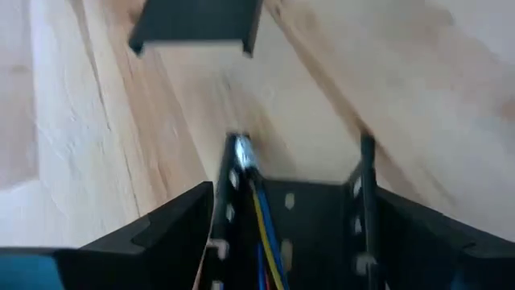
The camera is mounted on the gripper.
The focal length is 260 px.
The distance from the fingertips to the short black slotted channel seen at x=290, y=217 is 2 cm.
